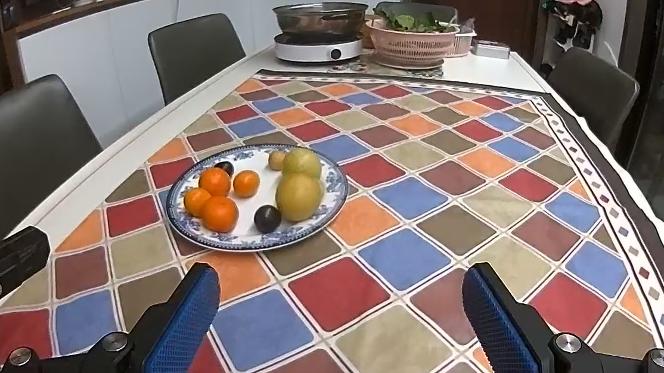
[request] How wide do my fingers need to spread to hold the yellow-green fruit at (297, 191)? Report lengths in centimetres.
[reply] 4.7 cm
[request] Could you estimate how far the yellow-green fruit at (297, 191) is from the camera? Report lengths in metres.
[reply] 0.373 m
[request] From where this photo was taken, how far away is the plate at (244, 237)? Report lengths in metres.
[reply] 0.368 m
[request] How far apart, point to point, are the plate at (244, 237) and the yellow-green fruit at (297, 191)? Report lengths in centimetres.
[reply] 7.4 cm
